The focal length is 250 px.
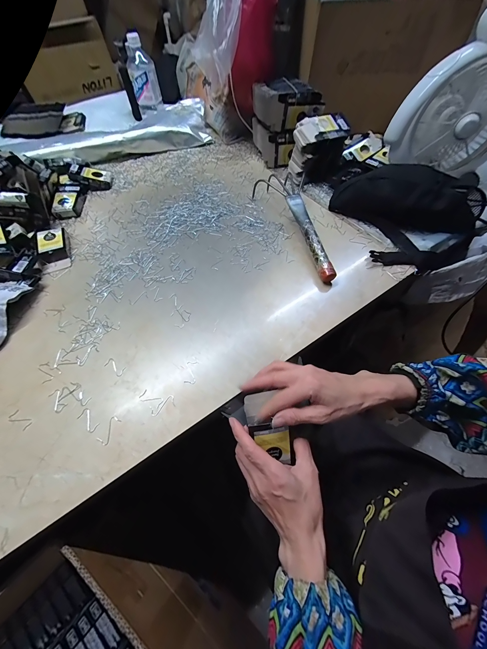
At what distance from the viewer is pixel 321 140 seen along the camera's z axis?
1.774 feet

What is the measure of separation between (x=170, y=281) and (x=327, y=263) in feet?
0.948

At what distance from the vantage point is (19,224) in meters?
0.498

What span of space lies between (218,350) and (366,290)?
0.940 feet

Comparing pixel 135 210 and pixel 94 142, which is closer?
pixel 135 210

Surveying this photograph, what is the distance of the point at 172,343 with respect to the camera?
1.309 feet

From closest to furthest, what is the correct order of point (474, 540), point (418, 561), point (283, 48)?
1. point (418, 561)
2. point (474, 540)
3. point (283, 48)

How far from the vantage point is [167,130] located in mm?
681

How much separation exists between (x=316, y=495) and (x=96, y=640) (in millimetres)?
392

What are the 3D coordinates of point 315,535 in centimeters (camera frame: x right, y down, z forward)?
(7.8, 22.9, 26.6)

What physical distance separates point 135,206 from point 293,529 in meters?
0.670

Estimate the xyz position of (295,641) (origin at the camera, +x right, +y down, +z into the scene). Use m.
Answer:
(0.048, 0.290, 0.224)

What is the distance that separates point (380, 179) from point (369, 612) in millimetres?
633

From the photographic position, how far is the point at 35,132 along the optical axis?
739 millimetres

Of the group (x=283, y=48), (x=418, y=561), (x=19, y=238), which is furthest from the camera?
(x=283, y=48)

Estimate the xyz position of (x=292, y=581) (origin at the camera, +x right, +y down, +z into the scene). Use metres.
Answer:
(0.050, 0.264, 0.252)

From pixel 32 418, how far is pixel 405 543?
1.504ft

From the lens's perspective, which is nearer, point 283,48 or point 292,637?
point 292,637

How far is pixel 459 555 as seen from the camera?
223 millimetres

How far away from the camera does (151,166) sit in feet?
2.202

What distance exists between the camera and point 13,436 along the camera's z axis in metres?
0.331

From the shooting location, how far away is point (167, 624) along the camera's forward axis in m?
0.315

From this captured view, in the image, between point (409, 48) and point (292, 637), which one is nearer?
point (292, 637)
